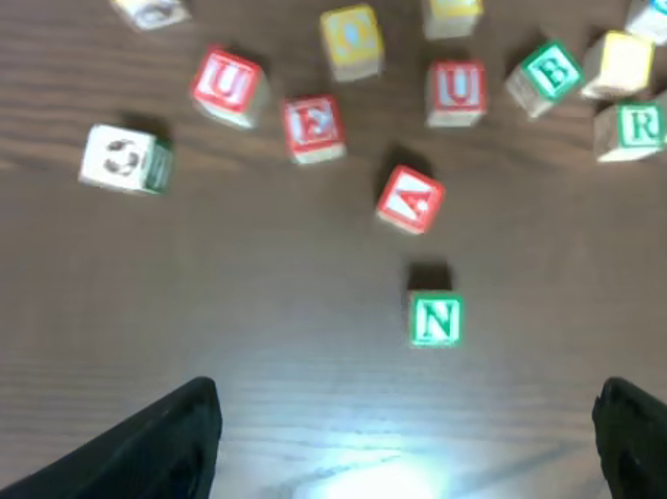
- is the green-lettered cube near (547, 77) left of your jaws? Yes or no?
- No.
- The green-lettered cube near (547, 77) is the destination. Which way should the patterned cube near (347, 23) be pushed: left or right?
- Right.
- Toward which side of the frame must the yellow-faced cube near (618, 60) be moved to get to the patterned cube near (347, 23)? Say left or right.
- Left.
